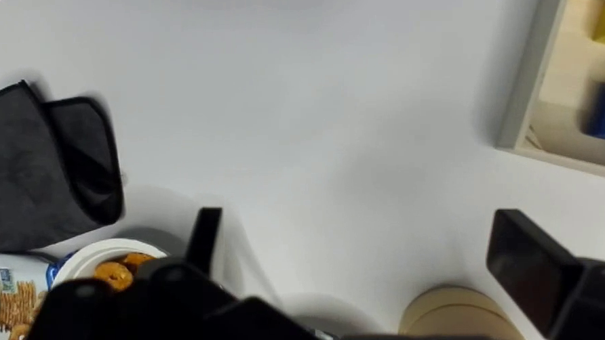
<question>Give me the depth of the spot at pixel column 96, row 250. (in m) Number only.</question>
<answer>0.414</answer>
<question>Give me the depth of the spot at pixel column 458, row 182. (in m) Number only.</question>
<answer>0.419</answer>
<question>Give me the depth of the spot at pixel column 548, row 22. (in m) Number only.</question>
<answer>0.359</answer>
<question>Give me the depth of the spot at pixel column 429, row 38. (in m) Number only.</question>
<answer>0.415</answer>
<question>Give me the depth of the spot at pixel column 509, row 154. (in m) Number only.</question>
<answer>0.411</answer>
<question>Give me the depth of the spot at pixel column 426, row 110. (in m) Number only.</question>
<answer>0.420</answer>
